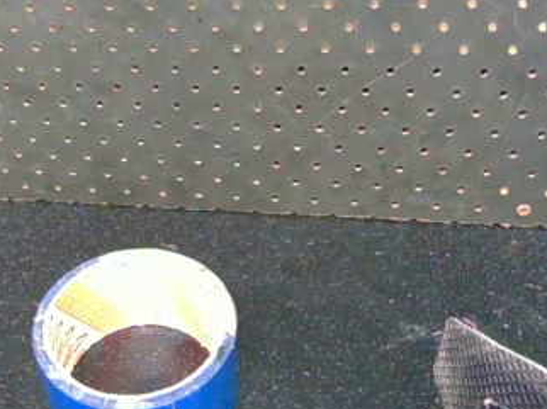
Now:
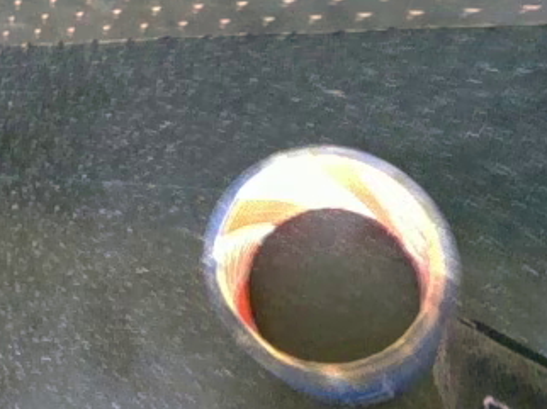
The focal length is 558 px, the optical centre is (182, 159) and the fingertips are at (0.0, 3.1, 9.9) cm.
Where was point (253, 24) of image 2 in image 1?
[114, 195]
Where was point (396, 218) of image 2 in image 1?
[200, 315]
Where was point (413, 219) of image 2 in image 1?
[213, 307]
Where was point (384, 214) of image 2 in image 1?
[195, 321]
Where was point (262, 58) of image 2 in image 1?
[117, 221]
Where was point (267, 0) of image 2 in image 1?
[127, 175]
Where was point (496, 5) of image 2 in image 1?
[291, 197]
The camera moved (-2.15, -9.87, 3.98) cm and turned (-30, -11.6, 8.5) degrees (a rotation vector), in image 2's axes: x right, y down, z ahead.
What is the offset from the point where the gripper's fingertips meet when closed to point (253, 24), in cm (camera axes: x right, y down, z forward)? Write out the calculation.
In image 1: (114, 195)
Lens distortion: small
Without the rotation = (114, 195) rotated by (30, 11.6, -8.5) degrees = (211, -114)
Shift in y = -114 - 24 = -138 px
Pixels from centre = -114 - 159 = -273 px
Depth = (focal length * move down - pixels from centre * move ahead) / shift = (558 * (-9.87) - (-273) * 3.98) / (-138) = (-5507.46 - (-1086.54)) / (-138) = -4420.92 / (-138) = 32.0 cm
Right of the camera = (x - centre x) * depth / focal length = (253 - 182) * 32.0 / 558 = 4.1 cm
Down from the camera = (y - centre y) * depth / focal length = (24 - 159) * 32.0 / 558 = -7.7 cm
From the fingertips = (right, down, depth) - fingertips = (4.1, -7.7, 32.0) - (0.0, 3.1, 9.9) = (4.1, -10.8, 22.1) cm
Is that point where the fingertips would close? no
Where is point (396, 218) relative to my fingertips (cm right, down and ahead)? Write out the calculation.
In image 1: (200, 315)
Lens distortion: small
Without the rotation = (200, 315) rotated by (30, 11.6, -8.5) degrees = (319, 3)
Shift in y = 3 - 218 = -215 px
Pixels from centre = 3 - 159 = -156 px
Depth = (focal length * move down - pixels from centre * move ahead) / shift = (558 * (-9.87) - (-156) * 3.98) / (-215) = (-5507.46 - (-620.88)) / (-215) = -4886.58 / (-215) = 22.7 cm
Right of the camera = (x - centre x) * depth / focal length = (396 - 182) * 22.7 / 558 = 8.7 cm
Down from the camera = (y - centre y) * depth / focal length = (218 - 159) * 22.7 / 558 = 2.4 cm
From the fingertips = (right, down, depth) - fingertips = (8.7, 2.4, 22.7) - (0.0, 3.1, 9.9) = (8.7, -0.7, 12.8) cm
Is that point where the fingertips would close? no
